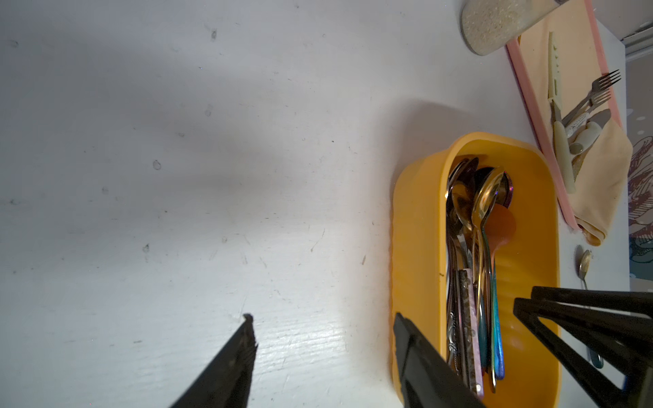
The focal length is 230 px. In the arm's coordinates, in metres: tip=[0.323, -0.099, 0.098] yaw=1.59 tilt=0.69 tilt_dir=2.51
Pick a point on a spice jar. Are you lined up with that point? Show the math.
Spice jar: at (493, 20)
Going straight down, the gripper lands at: (274, 279)
Error right in the picture: about 0.220 m
Error up in the picture: about 0.237 m
Picture right, in the arm's axes = (cos(yaw), sin(yaw)) = (cos(1.59), sin(1.59)) = (-0.019, 1.000)
Picture up, in the arm's axes = (-sin(yaw), cos(yaw)) = (-1.000, -0.019)
Move = error right * picture right + error up * picture up = 0.220 * (-0.019, 1.000) + 0.237 * (-1.000, -0.019) = (-0.241, 0.215) m
New position = tip + move = (0.323, -0.099) + (-0.241, 0.215) = (0.082, 0.116) m
Distance to move = sqrt((-0.241)^2 + 0.215^2) = 0.323 m
Lined up (within 0.02 m)? 0.323 >= 0.02, so no
